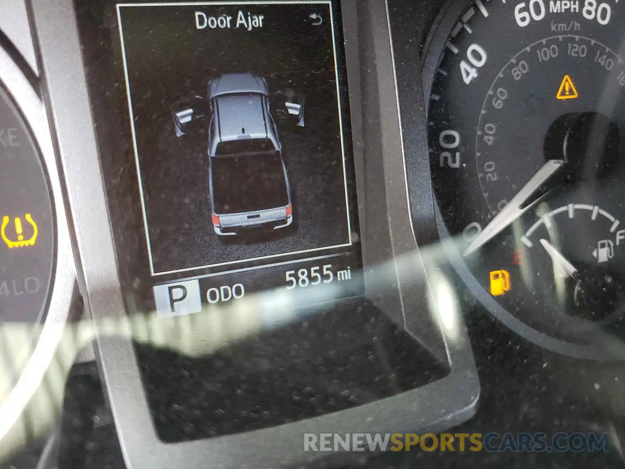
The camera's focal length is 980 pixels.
est. distance the speedometer needle located at (514, 206) to pixel (391, 174)	44 mm
est. distance pixel (301, 231) to pixel (548, 154)	78 mm
pixel (196, 134) z distance from camera	256 mm
distance from camera to the speedometer needle located at (514, 206)	290 mm
pixel (301, 231) depth from viewpoint	270 mm
